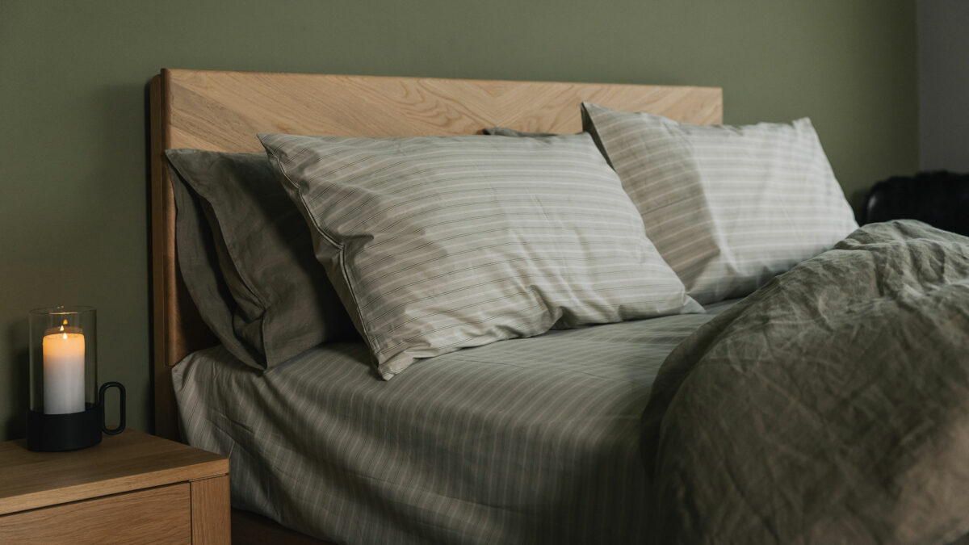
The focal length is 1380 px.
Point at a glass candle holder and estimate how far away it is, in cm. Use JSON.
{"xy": [66, 381], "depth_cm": 211.3}
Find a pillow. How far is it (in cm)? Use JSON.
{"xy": [471, 239], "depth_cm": 215.0}
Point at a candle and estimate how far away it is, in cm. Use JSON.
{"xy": [63, 371], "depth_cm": 210.8}
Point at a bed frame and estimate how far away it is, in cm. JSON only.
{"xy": [355, 116], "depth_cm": 260.1}
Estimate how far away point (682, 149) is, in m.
2.73
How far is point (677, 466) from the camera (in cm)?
158.9
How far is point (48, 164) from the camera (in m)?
2.33
